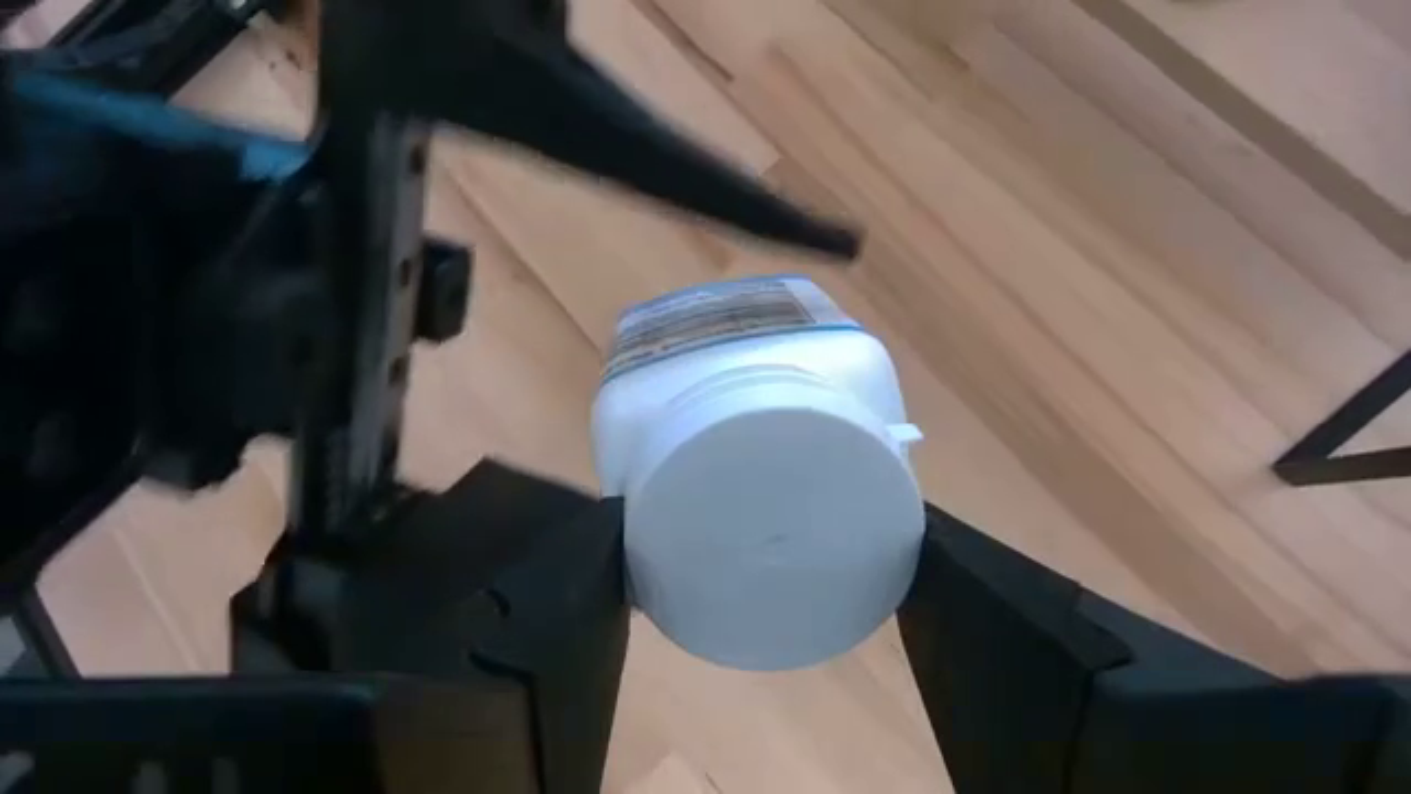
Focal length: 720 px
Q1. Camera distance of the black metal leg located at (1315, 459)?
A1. About 10.8 inches from the camera.

